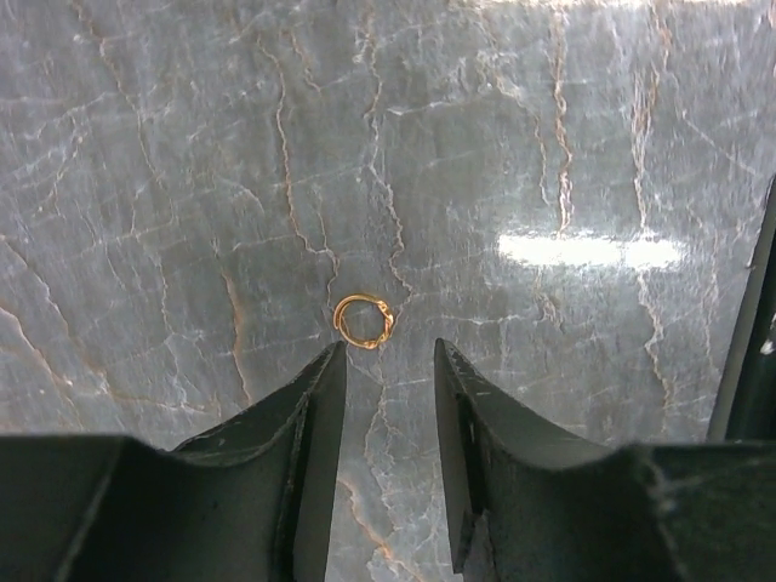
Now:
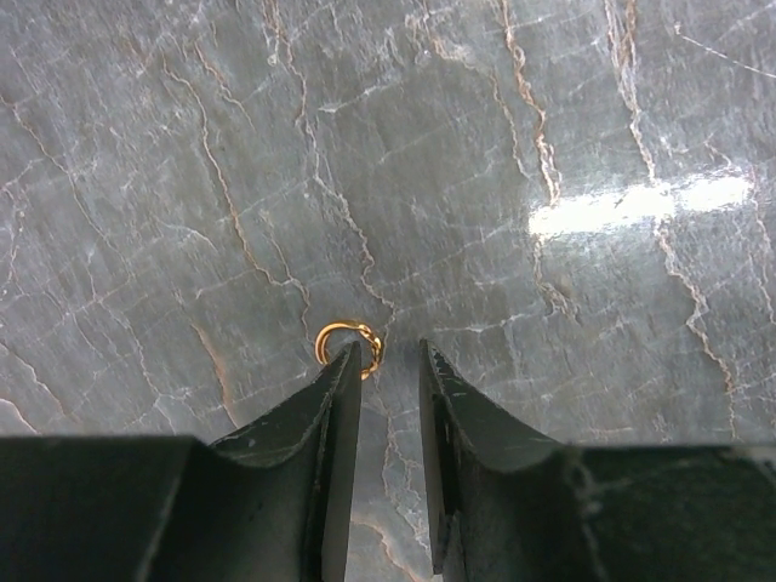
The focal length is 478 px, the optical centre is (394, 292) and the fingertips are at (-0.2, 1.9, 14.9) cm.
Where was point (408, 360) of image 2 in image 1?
[413, 339]
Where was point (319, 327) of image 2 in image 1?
[341, 296]
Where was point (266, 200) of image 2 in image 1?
[320, 176]
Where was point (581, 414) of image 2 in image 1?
[547, 407]
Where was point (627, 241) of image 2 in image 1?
[613, 271]
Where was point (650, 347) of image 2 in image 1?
[613, 360]
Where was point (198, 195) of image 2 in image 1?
[259, 159]
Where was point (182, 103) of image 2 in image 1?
[266, 76]
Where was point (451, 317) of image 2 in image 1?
[458, 307]
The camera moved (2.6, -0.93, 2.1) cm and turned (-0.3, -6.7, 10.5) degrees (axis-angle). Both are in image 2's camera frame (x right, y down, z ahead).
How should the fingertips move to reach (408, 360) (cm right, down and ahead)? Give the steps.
Same point in image 1: (413, 339)
Lens distortion: small
Without the rotation = (413, 339) rotated by (0.3, 6.7, -10.5) degrees = (477, 328)
Parallax in x = 477 - 408 = 69 px
Pixels from centre = 477 - 394 = 83 px
Depth = (focal length * move right - pixels from centre * move ahead) / parallax = (478 * 2.6 - 83 * 2.1) / 69 = (1242.8 - 174.3) / 69 = 1068.5 / 69 = 15.5 cm
Right of the camera = (x - centre x) * depth / focal length = (408 - 394) * 15.5 / 478 = 0.5 cm
Down from the camera = (y - centre y) * depth / focal length = (360 - 292) * 15.5 / 478 = 2.2 cm
From the fingertips = (right, down, depth) - fingertips = (0.5, 2.2, 15.5) - (-0.2, 1.9, 14.9) = (0.7, 0.3, 0.6) cm
If I closed now, would that point be between the fingertips? yes
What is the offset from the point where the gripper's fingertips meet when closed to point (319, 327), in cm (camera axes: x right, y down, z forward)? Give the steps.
Same point in image 1: (341, 296)
Lens distortion: small
Without the rotation = (341, 296) rotated by (0.3, 6.7, -10.5) degrees = (398, 298)
Parallax in x = 398 - 319 = 79 px
Pixels from centre = 398 - 394 = 4 px
Depth = (focal length * move right - pixels from centre * move ahead) / parallax = (478 * 2.6 - 4 * 2.1) / 79 = (1242.8 - 8.4) / 79 = 1234.4 / 79 = 15.6 cm
Right of the camera = (x - centre x) * depth / focal length = (319 - 394) * 15.6 / 478 = -2.4 cm
Down from the camera = (y - centre y) * depth / focal length = (327 - 292) * 15.6 / 478 = 1.1 cm
From the fingertips = (right, down, depth) - fingertips = (-2.4, 1.1, 15.6) - (-0.2, 1.9, 14.9) = (-2.2, -0.8, 0.7) cm
If I closed now, would that point be between the fingertips? maybe
